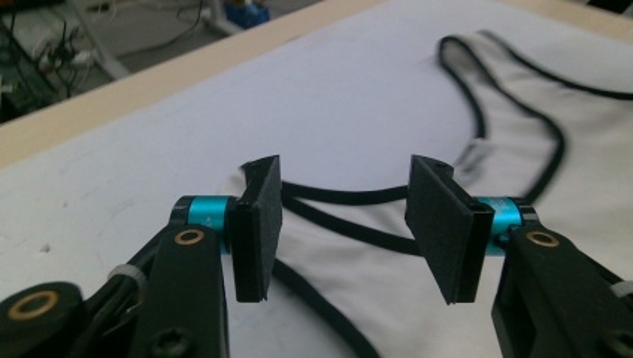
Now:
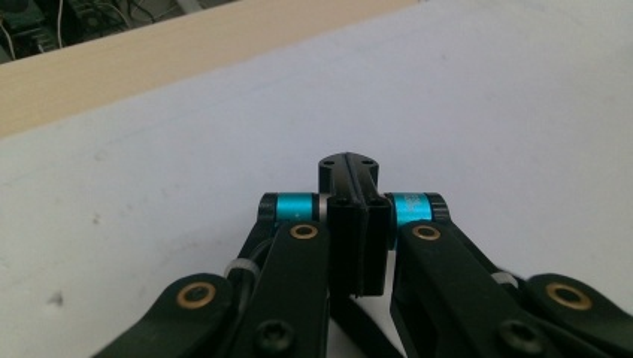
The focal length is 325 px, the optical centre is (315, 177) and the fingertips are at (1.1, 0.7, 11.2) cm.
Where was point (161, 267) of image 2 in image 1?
[111, 220]
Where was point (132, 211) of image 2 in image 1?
[88, 195]
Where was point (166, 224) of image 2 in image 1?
[112, 198]
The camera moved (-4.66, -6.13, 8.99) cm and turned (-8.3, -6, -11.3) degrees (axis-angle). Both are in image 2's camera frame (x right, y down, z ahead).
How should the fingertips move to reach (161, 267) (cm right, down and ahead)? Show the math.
Match in image 1: (111, 220)
Lens distortion: small
Corrected for the turn = (111, 220) rotated by (8.3, 6, 11.3) degrees = (156, 137)
Parallax in y = 137 - 267 = -130 px
Pixels from centre = 137 - 177 = -40 px
Depth = (focal length × move down - pixels from centre × move ahead) / parallax = (325 × (-6.13) - (-40) × 8.99) / (-130) = (-1992.25 - (-359.6)) / (-130) = -1632.65 / (-130) = 12.6 cm
Right of the camera = (x - centre x) × depth / focal length = (161 - 315) × 12.6 / 325 = -6.0 cm
Down from the camera = (y - centre y) × depth / focal length = (267 - 177) × 12.6 / 325 = 3.5 cm
Offset = (right, down, depth) - fingertips = (-6.0, 3.5, 12.6) - (1.1, 0.7, 11.2) = (-7.1, 2.8, 1.4) cm
Between the fingers? no
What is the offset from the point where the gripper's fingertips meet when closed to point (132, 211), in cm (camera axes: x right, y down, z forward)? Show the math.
Match in image 1: (88, 195)
Lens distortion: small
Corrected for the turn = (88, 195) rotated by (8.3, 6, 11.3) degrees = (138, 109)
Parallax in y = 109 - 211 = -102 px
Pixels from centre = 109 - 177 = -68 px
Depth = (focal length × move down - pixels from centre × move ahead) / parallax = (325 × (-6.13) - (-68) × 8.99) / (-102) = (-1992.25 - (-611.32)) / (-102) = -1380.93 / (-102) = 13.5 cm
Right of the camera = (x - centre x) × depth / focal length = (132 - 315) × 13.5 / 325 = -7.6 cm
Down from the camera = (y - centre y) × depth / focal length = (211 - 177) × 13.5 / 325 = 1.4 cm
Offset = (right, down, depth) - fingertips = (-7.6, 1.4, 13.5) - (1.1, 0.7, 11.2) = (-8.7, 0.7, 2.3) cm
Between the fingers? no
